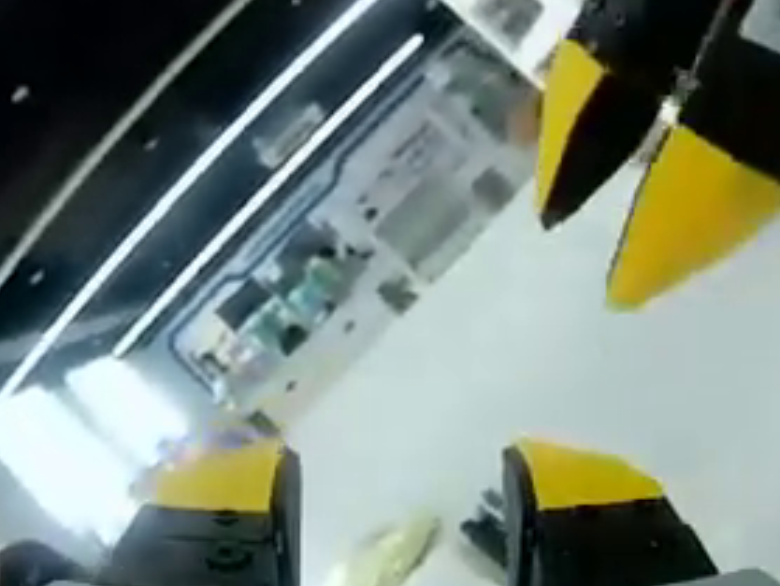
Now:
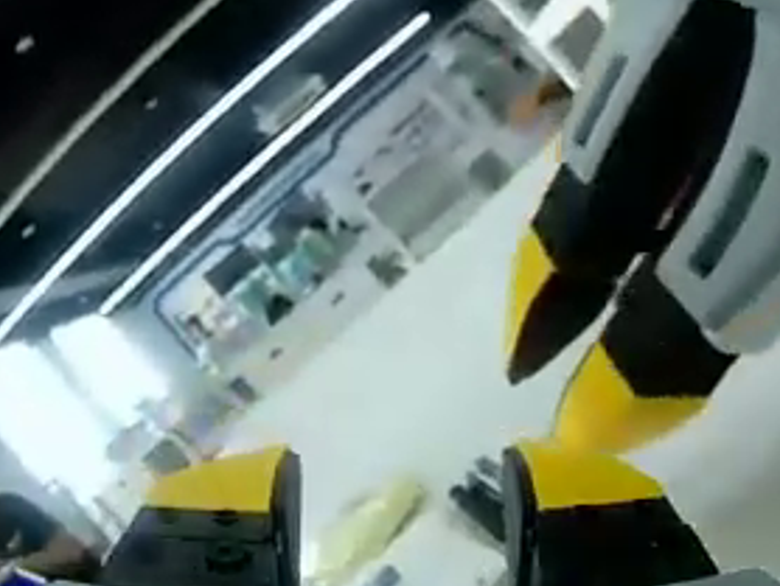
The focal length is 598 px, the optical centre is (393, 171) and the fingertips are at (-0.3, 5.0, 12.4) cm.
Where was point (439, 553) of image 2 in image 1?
out of view
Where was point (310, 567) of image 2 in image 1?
out of view
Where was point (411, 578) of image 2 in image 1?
out of view
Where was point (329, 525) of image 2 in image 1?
[350, 555]
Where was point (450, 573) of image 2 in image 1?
out of view
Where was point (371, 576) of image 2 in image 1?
out of view
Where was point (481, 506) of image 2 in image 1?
[489, 537]
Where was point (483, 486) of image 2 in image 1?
[491, 518]
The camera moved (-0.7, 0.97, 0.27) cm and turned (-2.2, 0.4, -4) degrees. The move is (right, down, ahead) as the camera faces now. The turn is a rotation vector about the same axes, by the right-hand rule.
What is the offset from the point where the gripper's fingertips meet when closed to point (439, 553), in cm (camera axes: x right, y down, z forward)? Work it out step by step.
Match in image 1: out of view, so can't triangulate
Estimated depth ≈ 17.7 cm
Right of the camera ≈ 1.6 cm
Down from the camera ≈ 13.3 cm
From the fingertips = (right, down, depth) - fingertips = (1.6, 13.3, 17.7) - (-0.3, 5.0, 12.4) = (1.9, 8.3, 5.3) cm
Is that point where the fingertips would close? no
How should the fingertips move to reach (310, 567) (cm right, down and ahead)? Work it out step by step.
Match in image 1: out of view, so can't triangulate
Estimated depth ≈ 24.5 cm
Right of the camera ≈ -4.1 cm
Down from the camera ≈ 19.5 cm
From the fingertips = (right, down, depth) - fingertips = (-4.1, 19.5, 24.5) - (-0.3, 5.0, 12.4) = (-3.8, 14.5, 12.1) cm
Is that point where the fingertips would close? no
